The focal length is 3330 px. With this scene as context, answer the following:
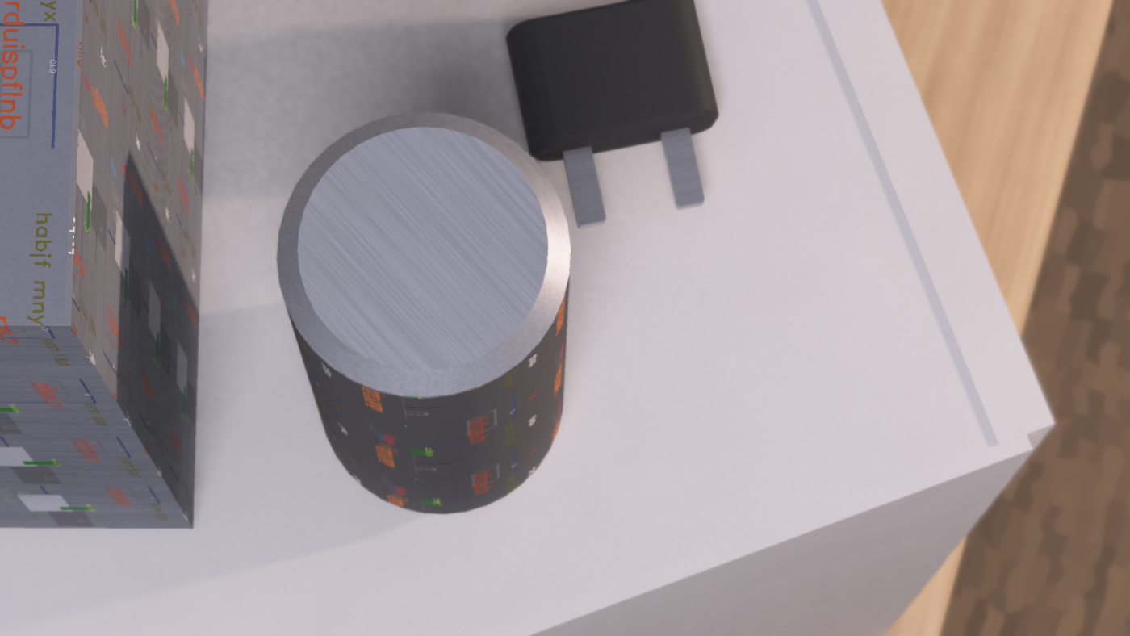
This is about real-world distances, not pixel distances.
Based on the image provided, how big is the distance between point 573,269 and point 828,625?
0.766 feet

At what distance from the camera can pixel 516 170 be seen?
60.1 centimetres

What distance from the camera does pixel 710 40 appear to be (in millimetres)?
747

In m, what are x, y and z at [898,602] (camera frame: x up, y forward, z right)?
(-0.081, 0.944, 0.094)

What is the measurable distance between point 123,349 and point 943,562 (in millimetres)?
345

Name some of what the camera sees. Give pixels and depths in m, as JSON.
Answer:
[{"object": "plug", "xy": [614, 92], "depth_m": 0.727}]

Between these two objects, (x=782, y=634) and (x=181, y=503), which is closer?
(x=181, y=503)

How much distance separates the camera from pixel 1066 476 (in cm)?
190.4

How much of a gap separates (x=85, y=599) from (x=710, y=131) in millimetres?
171

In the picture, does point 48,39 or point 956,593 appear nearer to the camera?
point 48,39

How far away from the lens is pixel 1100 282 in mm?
1929

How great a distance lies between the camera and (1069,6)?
107.0 centimetres

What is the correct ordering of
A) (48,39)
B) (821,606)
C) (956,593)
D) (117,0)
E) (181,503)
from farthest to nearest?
1. (956,593)
2. (821,606)
3. (181,503)
4. (117,0)
5. (48,39)

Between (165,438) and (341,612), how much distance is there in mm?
72

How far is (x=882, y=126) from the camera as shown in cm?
74.2

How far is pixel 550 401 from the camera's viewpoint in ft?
2.189

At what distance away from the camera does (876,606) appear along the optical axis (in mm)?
931

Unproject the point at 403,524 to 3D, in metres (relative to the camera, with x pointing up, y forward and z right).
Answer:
(-0.045, 0.721, -0.035)
